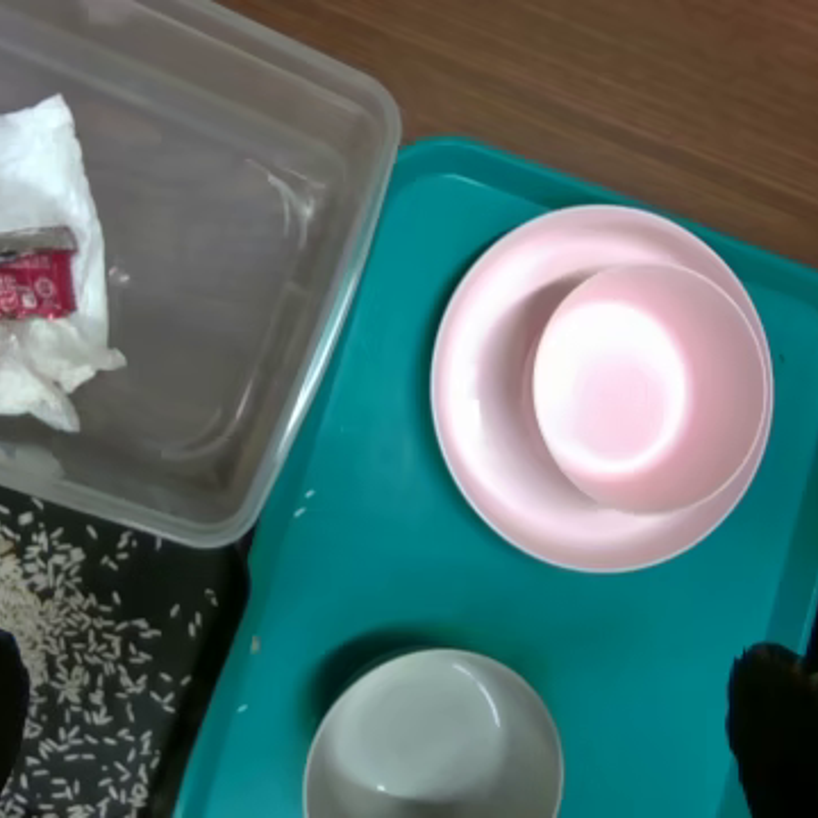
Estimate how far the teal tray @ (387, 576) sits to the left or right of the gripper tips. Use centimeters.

Right by 0.3 cm

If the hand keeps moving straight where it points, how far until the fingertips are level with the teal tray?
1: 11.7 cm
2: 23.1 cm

2

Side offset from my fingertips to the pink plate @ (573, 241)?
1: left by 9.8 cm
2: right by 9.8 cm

2

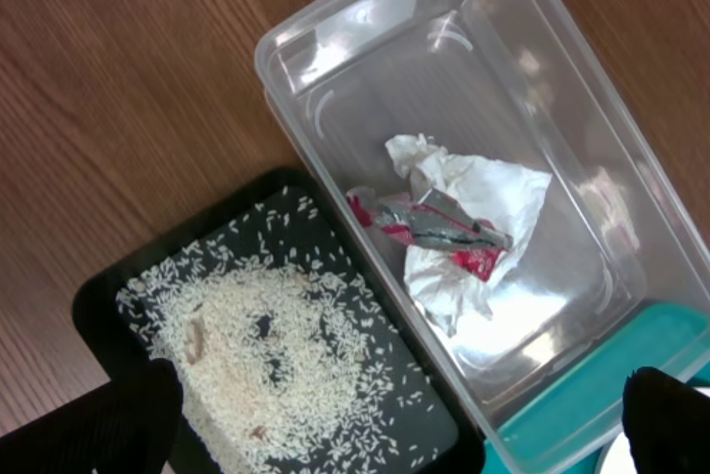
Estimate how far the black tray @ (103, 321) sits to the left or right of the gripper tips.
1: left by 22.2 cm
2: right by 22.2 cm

1

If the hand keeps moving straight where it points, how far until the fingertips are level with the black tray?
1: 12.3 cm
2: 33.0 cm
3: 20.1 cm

3

